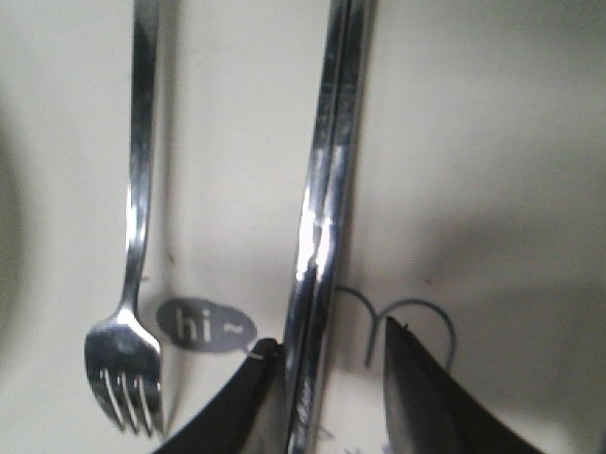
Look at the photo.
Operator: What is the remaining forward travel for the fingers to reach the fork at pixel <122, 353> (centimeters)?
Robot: I'd say 2.6 cm.
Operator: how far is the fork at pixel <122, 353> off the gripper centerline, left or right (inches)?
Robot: 2.4 in left, roughly.
